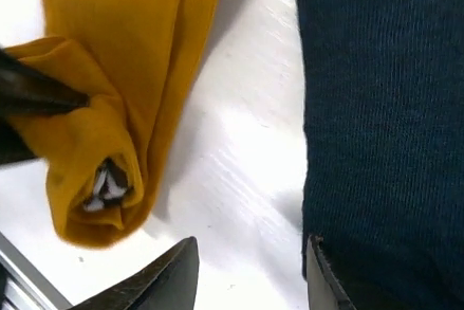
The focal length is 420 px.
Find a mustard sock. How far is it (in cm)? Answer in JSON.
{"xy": [131, 8], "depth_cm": 16.8}
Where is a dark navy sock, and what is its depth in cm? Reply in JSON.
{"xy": [450, 57], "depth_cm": 12.1}
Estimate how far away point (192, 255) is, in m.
0.143
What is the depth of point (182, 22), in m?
0.164
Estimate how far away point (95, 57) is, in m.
0.189
